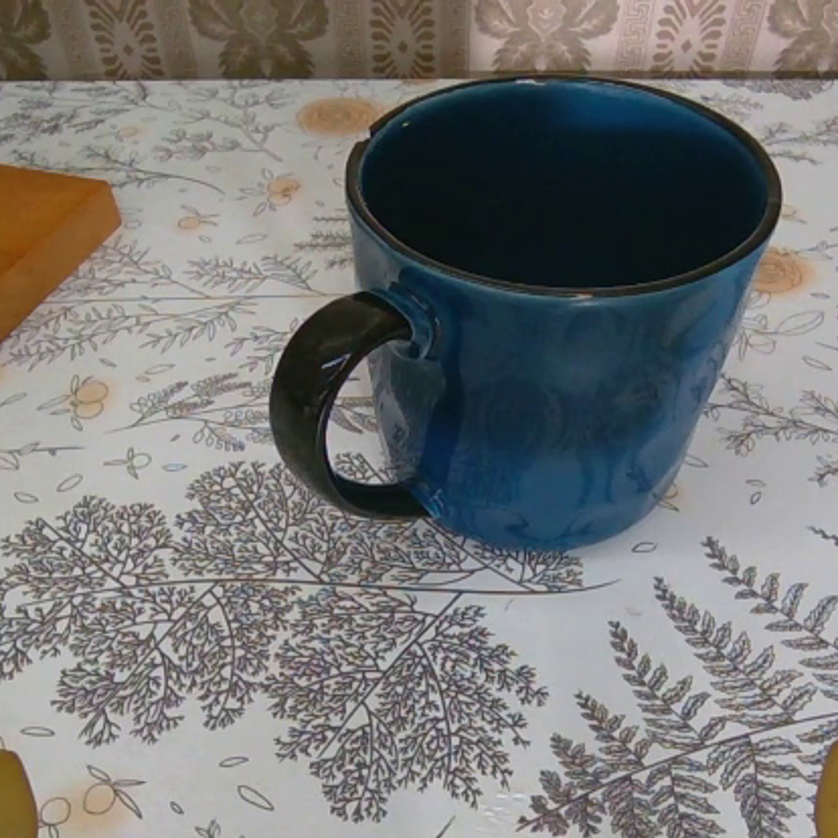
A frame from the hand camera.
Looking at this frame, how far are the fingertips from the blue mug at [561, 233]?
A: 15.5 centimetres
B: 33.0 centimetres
A
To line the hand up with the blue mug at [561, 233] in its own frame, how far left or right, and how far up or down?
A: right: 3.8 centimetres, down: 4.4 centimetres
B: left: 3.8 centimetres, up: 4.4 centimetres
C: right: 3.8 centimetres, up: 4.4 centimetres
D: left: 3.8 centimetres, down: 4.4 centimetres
C
